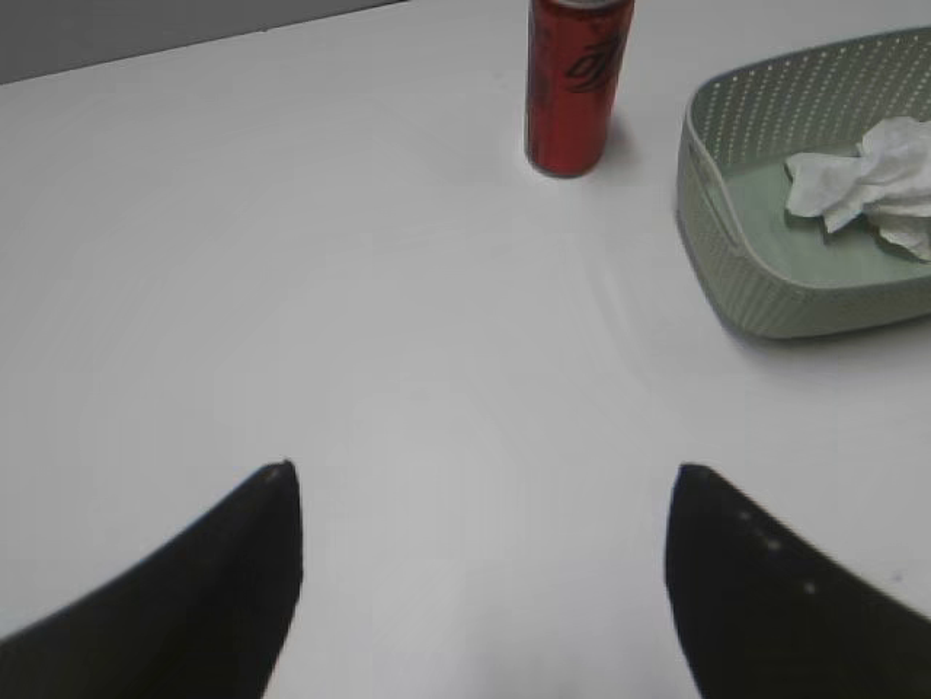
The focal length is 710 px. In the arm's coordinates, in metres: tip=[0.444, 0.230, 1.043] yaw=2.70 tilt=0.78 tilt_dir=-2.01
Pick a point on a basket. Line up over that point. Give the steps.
Basket: pixel (777, 280)
Going straight down, the gripper lands at: (476, 607)
Offset right in the image ~ 0.147 m
Offset up in the image ~ 0.148 m
Image right, in the arm's axes = (cos(yaw), sin(yaw)) = (cos(2.70), sin(2.70)) = (-0.904, 0.427)
Image up, in the arm's axes = (-sin(yaw), cos(yaw)) = (-0.427, -0.904)
Move = offset right * image right + offset up * image up = 0.147 * (-0.904, 0.427) + 0.148 * (-0.427, -0.904) = (-0.196, -0.071) m
Target = tip + move = (0.444, 0.230) + (-0.196, -0.071) = (0.248, 0.159) m
Length of the move = sqrt((-0.196)**2 + (-0.071)**2) = 0.208 m
Lined up already (within 0.02 m)? 0.208 >= 0.02, so no
